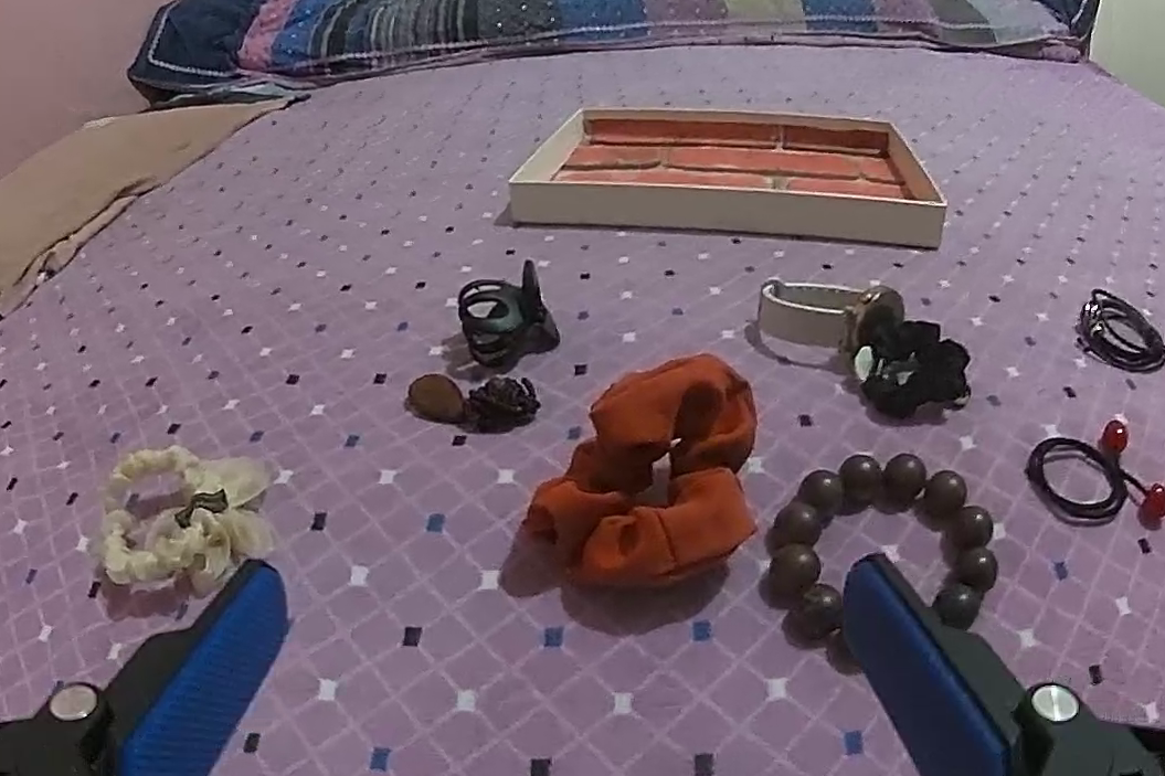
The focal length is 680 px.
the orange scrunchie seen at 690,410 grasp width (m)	0.069
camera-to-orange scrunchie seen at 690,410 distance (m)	0.240
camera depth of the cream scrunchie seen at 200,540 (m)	0.245
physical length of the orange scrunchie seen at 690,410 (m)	0.098
